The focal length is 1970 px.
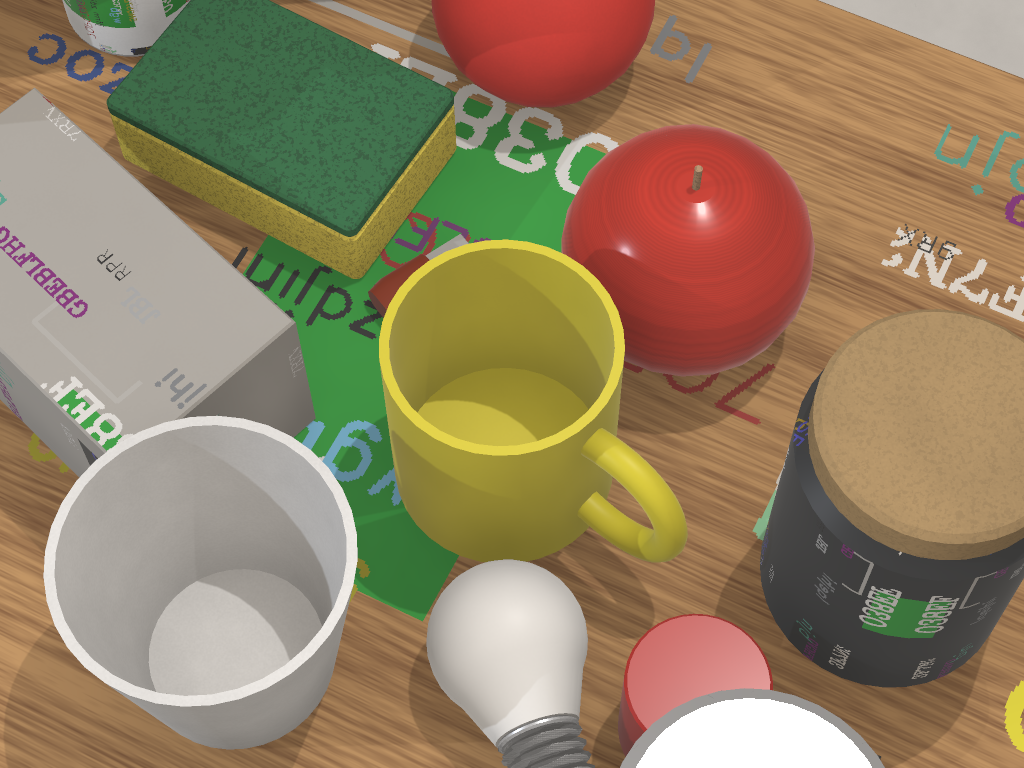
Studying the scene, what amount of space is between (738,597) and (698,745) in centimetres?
14.0

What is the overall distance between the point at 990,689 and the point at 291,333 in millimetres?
243

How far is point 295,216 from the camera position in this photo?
665 mm

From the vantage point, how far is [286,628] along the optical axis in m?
0.619

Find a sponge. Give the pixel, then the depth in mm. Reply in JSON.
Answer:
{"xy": [286, 127], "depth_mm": 670}

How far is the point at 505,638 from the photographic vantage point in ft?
1.875

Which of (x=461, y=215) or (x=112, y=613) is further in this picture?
(x=461, y=215)

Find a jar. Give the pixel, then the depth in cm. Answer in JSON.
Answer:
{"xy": [902, 500], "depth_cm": 51.8}

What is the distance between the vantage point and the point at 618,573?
24.86 inches

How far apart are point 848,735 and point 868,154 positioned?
0.275 m

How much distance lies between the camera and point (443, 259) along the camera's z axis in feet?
1.942

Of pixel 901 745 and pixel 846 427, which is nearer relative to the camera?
pixel 846 427

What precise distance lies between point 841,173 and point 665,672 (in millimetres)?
218

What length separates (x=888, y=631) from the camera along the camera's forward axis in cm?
56.6

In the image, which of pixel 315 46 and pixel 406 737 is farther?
pixel 315 46

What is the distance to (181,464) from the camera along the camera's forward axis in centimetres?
57.9

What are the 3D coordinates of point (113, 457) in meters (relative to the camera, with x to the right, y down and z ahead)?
(-0.114, 0.021, 0.562)

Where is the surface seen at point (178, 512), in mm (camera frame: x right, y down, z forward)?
(-101, 39, 596)

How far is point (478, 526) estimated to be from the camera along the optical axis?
60.8 centimetres
